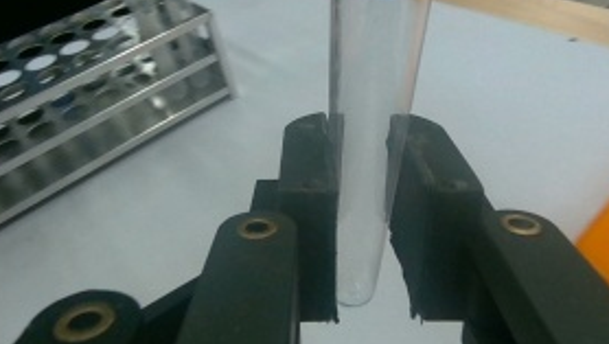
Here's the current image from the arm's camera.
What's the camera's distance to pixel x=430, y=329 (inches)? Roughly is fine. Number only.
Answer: 8
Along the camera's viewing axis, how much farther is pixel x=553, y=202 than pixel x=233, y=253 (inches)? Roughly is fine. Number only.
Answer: 7
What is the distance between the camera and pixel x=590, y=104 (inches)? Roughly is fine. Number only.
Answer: 12
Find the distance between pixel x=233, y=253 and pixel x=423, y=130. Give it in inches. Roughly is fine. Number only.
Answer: 2
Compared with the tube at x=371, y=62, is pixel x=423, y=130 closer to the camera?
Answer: Nope
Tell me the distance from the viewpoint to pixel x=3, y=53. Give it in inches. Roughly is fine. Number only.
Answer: 13
